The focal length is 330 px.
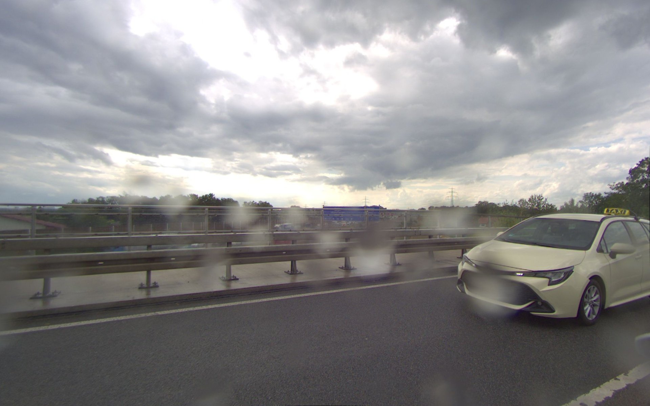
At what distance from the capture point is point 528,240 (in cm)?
582

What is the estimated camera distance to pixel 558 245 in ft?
17.2

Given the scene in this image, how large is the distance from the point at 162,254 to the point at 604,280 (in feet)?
21.9

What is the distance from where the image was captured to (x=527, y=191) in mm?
73577

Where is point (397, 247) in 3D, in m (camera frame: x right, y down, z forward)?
(1.68, 0.97, 7.94)

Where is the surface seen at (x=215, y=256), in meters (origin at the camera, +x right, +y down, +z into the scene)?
(-1.98, 0.86, 5.87)

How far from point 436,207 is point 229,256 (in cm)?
988

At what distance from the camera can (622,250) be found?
5.10m

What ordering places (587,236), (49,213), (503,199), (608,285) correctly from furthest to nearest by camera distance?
1. (503,199)
2. (49,213)
3. (587,236)
4. (608,285)

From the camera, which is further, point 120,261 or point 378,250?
point 378,250

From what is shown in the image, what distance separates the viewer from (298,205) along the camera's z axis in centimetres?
1049

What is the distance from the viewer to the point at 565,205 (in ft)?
197

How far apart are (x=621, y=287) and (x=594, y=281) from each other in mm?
626

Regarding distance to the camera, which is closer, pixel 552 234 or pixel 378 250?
pixel 552 234

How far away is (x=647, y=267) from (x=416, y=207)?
795 cm

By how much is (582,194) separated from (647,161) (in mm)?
10882

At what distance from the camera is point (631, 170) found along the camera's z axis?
61.2 meters

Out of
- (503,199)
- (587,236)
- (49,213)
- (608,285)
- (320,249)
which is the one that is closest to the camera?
(608,285)

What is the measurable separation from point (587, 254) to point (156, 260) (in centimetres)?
661

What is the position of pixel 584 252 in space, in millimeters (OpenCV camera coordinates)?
(3827, 677, 4971)

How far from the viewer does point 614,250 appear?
5039mm

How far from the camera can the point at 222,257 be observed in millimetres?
5883

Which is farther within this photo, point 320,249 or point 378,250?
point 378,250
